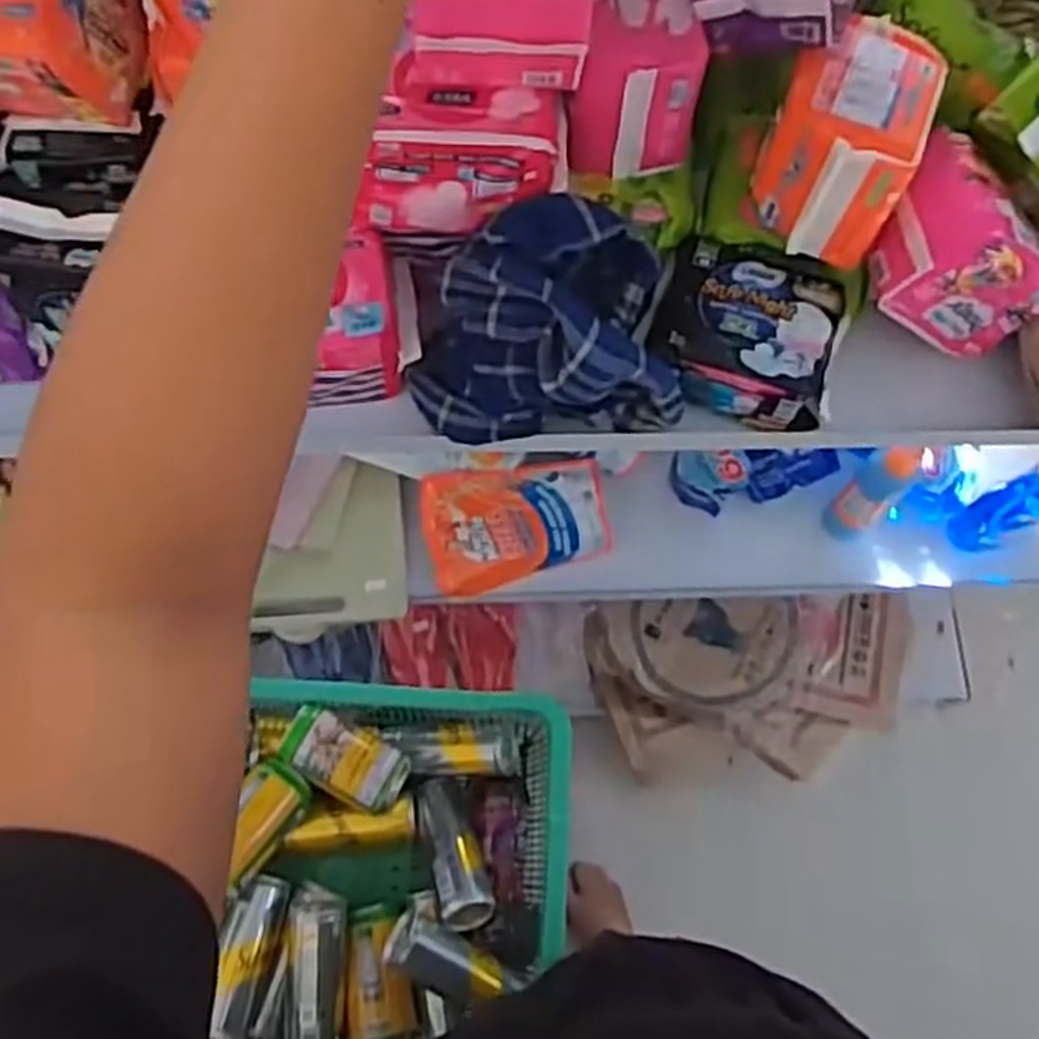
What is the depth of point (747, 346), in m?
0.634
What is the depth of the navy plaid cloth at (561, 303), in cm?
63.2
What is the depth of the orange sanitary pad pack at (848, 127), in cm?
60.7
